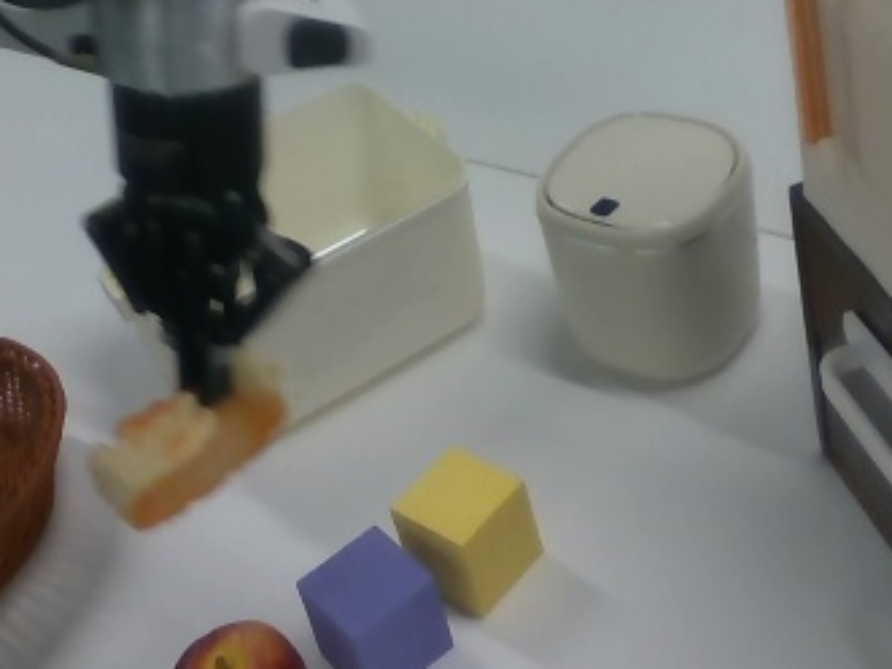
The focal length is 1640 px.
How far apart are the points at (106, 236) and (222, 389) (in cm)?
9.9
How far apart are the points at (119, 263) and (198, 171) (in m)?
0.098
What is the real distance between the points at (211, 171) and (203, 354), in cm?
11.2
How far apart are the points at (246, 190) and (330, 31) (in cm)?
8.8
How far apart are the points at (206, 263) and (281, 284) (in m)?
0.042
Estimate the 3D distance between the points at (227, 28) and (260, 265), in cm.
12.5
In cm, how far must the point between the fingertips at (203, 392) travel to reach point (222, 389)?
1.8
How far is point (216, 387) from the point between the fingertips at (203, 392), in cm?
1.9
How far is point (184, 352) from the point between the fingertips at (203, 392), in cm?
3.0
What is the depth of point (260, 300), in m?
0.794
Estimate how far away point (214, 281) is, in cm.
82.1
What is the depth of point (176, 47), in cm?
73.9
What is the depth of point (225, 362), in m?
0.836
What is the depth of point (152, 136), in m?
0.764
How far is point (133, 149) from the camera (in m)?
0.773
